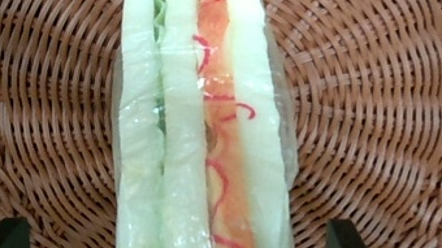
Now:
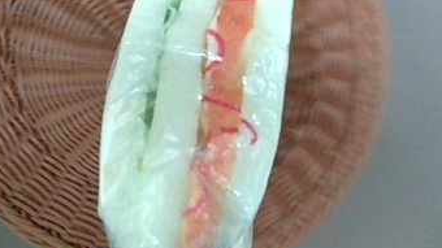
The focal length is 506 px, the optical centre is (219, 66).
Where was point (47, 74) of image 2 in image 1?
[49, 109]
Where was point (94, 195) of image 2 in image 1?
out of view
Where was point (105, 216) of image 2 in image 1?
moved
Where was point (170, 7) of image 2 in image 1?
moved
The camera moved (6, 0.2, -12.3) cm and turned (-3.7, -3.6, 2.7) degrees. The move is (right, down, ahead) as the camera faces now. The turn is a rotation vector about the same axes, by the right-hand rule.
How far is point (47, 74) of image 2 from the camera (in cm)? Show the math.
Match in image 1: (49, 109)
Lens distortion: small
With the camera's turn undone = (49, 109) rotated by (3.7, 3.6, -2.7) degrees = (86, 83)
Shift in x = 86 - 47 = 39 px
Pixels from centre = 86 - 219 = -133 px
Depth = (focal length * move right - pixels from centre * move ahead) / shift = (506 * 6 - (-133) * (-12.3)) / 39 = (3036 - 1635.9) / 39 = 1400.1 / 39 = 35.9 cm
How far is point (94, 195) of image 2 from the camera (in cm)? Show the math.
Match in image 1: out of view, so can't triangulate
Depth ~ 37.8 cm
